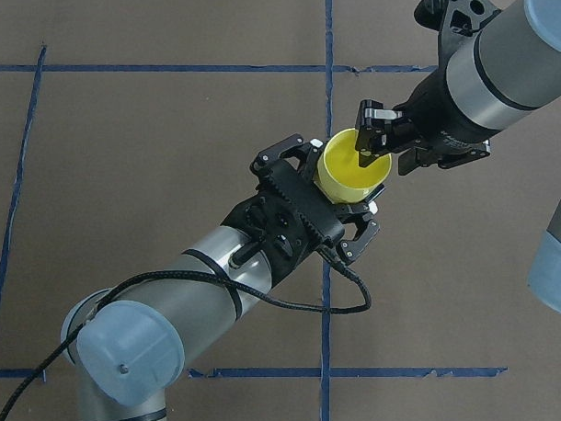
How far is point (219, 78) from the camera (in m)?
0.891
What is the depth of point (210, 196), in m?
0.829
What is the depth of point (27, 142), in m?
0.855
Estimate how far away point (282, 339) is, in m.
0.767
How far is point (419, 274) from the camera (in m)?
0.796
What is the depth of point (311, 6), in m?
0.932
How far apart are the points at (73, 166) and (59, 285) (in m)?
0.154
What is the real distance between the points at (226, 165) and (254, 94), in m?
0.109
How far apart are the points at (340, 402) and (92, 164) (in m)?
0.438
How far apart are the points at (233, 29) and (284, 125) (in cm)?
17.2
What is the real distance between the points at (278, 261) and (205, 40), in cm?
45.3
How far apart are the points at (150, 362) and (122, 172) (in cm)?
41.5
